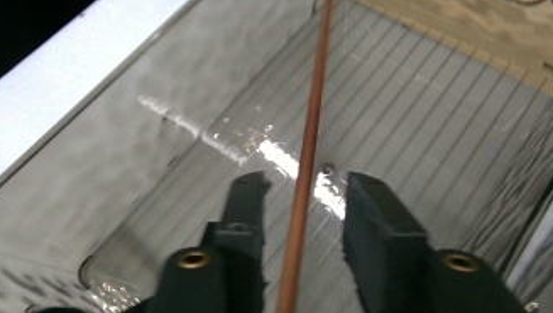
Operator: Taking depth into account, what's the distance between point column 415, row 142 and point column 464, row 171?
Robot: 2.8 centimetres
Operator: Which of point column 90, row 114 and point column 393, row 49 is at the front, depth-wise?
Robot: point column 90, row 114
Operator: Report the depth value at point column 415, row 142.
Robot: 20.0 centimetres
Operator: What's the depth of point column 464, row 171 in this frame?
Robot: 19.1 centimetres
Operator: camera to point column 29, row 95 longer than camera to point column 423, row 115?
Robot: yes
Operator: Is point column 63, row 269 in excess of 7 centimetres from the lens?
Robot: yes
